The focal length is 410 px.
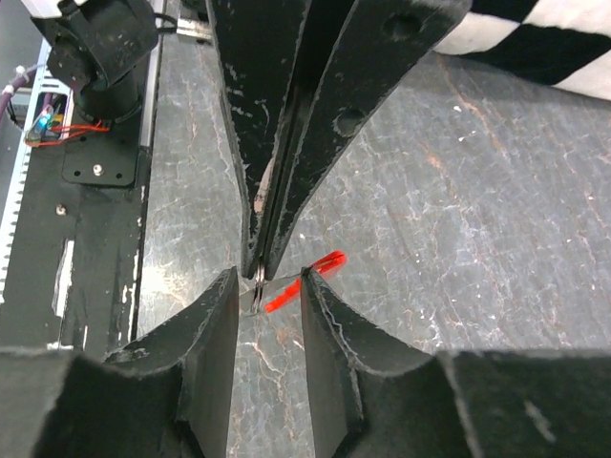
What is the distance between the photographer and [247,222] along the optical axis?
14.2 centimetres

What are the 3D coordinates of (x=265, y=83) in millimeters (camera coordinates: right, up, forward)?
(-10, 36, 101)

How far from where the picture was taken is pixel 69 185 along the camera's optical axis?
0.391 m

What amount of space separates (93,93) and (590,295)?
1.911 feet

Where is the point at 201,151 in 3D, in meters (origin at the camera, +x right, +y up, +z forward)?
(-0.114, 0.085, 0.445)

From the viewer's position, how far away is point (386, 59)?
93mm

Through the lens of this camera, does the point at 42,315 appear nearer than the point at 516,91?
Yes

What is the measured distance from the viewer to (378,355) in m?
0.075

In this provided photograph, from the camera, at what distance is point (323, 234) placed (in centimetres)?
44.6

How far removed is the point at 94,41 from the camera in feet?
1.001

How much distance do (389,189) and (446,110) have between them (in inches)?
6.03

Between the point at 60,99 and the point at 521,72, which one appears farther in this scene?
the point at 521,72

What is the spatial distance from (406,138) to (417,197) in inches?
3.09

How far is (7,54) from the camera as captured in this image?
42.6 centimetres

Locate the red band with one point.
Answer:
(288, 295)

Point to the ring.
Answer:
(259, 291)

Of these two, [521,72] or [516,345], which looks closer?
[516,345]

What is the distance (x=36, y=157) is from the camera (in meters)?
0.392

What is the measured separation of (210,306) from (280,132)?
0.052m
